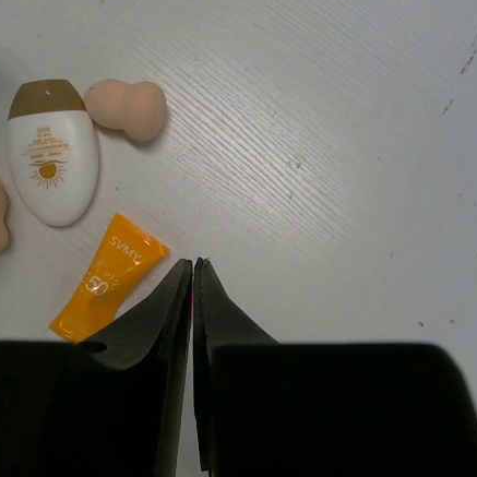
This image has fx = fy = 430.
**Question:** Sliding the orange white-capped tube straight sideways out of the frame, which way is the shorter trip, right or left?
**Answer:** Left

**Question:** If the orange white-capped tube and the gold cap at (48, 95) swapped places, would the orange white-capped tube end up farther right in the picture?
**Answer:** No

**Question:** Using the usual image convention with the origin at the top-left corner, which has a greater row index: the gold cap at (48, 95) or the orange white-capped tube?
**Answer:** The orange white-capped tube

